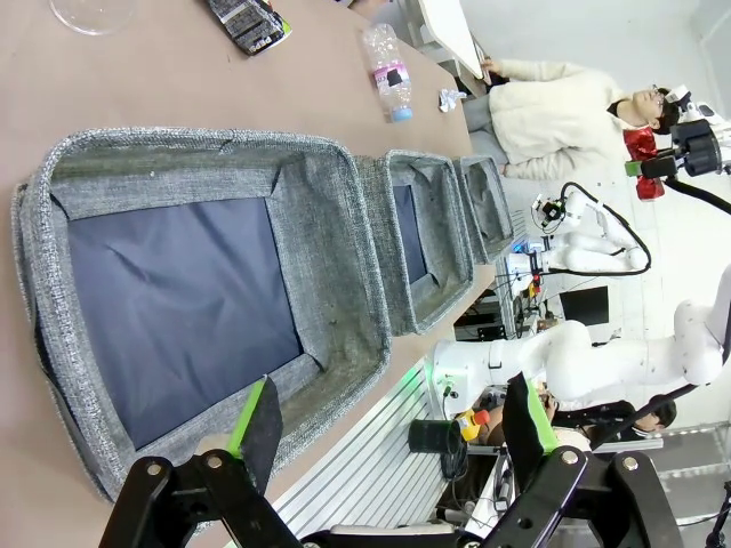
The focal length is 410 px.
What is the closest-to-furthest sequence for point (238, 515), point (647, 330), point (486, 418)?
point (238, 515)
point (486, 418)
point (647, 330)

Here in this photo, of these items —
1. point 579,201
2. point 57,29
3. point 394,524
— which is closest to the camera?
point 57,29

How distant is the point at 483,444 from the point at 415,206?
34.59 inches

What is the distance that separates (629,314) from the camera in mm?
3122

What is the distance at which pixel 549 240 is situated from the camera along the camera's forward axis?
7.039 ft

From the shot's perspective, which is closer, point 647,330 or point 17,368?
point 17,368

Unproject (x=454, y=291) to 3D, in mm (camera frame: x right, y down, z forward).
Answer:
(139, 19, 670)

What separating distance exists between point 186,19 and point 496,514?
1.297m

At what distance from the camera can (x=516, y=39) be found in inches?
117.52

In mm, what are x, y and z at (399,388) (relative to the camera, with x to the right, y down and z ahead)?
(65, 236, 877)

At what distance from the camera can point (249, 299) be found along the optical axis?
35.7 centimetres

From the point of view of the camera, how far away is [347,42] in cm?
57.1

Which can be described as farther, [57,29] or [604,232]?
[604,232]

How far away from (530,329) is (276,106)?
84.93 inches

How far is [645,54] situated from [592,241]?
217.6 centimetres

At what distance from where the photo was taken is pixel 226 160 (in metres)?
0.318

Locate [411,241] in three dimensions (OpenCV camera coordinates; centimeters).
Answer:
(6.9, -6.3, 66.7)

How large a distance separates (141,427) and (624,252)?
2081 millimetres

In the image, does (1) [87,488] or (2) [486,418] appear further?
(2) [486,418]

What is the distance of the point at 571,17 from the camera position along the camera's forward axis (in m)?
2.686

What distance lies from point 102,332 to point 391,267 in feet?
1.006

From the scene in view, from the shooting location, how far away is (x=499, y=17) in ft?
9.487

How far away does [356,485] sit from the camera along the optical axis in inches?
27.67
